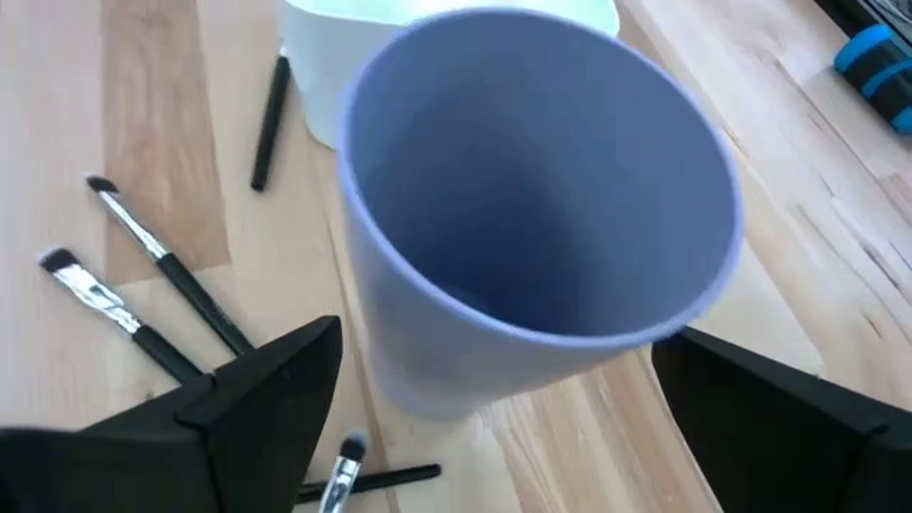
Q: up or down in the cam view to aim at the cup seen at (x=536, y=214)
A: Up, as the camera sees it.
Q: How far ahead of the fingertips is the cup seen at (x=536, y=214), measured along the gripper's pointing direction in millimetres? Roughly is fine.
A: About 37 mm.
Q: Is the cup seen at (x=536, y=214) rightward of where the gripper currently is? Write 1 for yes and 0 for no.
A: 1
